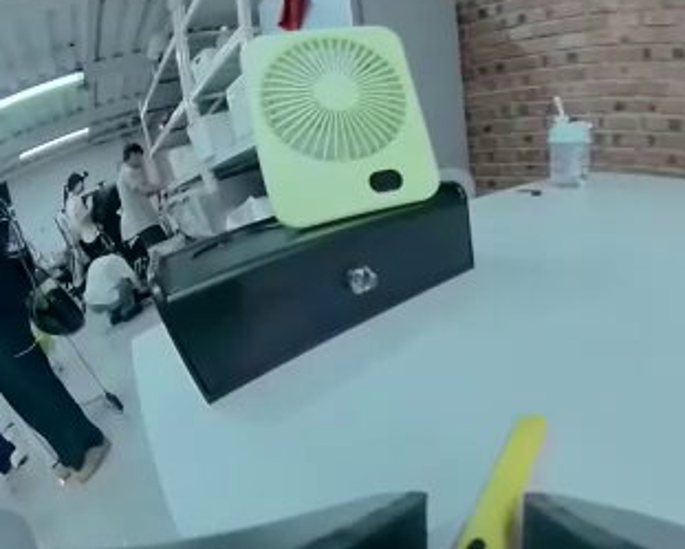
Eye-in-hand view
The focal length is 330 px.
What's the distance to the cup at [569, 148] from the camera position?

0.601 m

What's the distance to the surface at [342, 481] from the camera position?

0.130 m

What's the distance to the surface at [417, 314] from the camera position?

0.246 m

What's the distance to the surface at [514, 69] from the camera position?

1.091 m

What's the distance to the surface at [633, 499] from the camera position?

0.070 m

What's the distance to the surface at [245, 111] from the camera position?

1.521 m

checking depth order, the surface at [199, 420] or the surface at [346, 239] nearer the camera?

The surface at [199, 420]

